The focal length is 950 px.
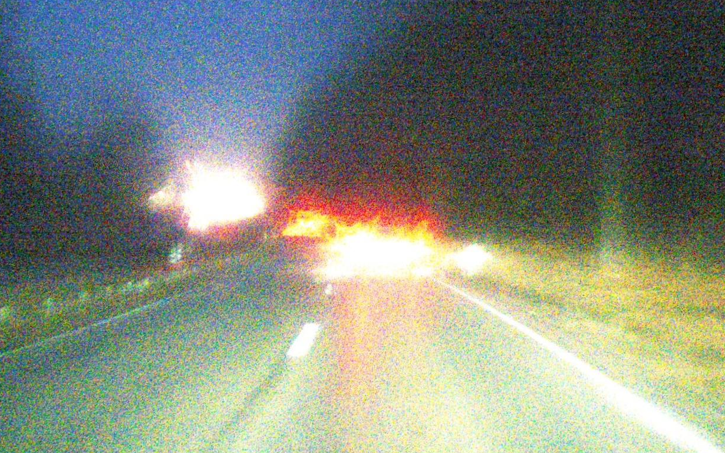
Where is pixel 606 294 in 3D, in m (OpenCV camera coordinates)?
(5.18, 1.38, 19.94)

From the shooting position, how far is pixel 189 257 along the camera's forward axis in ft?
97.2

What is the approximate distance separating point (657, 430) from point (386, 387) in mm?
2943

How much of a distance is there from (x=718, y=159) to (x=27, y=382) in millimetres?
13289

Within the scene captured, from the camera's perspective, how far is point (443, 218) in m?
63.0

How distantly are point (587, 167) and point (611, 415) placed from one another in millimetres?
20650

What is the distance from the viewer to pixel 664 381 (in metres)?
9.85

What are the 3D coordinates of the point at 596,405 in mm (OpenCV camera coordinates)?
(2090, 1523, 8377)

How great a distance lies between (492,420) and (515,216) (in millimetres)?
35000

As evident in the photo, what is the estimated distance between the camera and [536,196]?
3942 cm

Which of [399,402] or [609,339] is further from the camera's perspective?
[609,339]

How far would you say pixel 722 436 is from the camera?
7.19 m

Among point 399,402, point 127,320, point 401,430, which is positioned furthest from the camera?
point 127,320

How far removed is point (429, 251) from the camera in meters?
27.8

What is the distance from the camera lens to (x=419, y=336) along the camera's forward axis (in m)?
14.5

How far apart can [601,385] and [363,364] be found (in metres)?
3.01

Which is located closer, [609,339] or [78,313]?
[609,339]

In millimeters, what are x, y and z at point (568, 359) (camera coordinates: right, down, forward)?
(2645, 1627, 12097)

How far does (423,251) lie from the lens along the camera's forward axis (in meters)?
28.0

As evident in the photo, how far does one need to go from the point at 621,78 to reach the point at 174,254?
46.8 feet

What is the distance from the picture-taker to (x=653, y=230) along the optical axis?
83.5ft

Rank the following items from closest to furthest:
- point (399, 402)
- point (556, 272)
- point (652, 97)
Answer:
point (399, 402) → point (652, 97) → point (556, 272)

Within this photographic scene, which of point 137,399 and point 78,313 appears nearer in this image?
point 137,399
